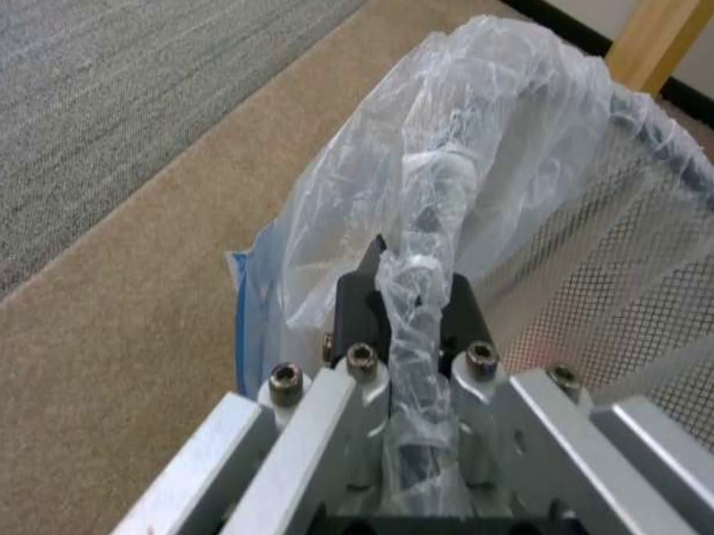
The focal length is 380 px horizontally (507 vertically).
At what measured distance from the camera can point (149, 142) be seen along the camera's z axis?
1.714 ft

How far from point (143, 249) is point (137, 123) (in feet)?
0.608

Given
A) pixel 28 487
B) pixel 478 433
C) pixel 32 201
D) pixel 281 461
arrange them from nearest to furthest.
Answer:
pixel 281 461 → pixel 478 433 → pixel 28 487 → pixel 32 201

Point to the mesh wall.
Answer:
(611, 253)

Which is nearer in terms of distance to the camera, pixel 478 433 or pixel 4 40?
pixel 478 433

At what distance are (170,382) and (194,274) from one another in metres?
0.102

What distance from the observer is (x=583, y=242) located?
0.197 meters

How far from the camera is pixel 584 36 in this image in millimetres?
1071

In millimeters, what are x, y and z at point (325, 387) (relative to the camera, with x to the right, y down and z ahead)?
(-7, 20, 82)

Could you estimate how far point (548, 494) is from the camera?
0.238 feet

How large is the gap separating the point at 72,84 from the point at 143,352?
0.372 metres

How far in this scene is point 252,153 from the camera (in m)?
0.552

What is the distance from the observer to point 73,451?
1.048ft

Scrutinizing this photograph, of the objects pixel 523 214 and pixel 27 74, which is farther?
pixel 27 74

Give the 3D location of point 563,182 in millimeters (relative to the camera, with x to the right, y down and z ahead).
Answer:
(92, -28, 166)

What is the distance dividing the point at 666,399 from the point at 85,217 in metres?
0.554

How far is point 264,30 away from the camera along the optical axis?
0.735 m

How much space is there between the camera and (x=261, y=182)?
52.7 centimetres
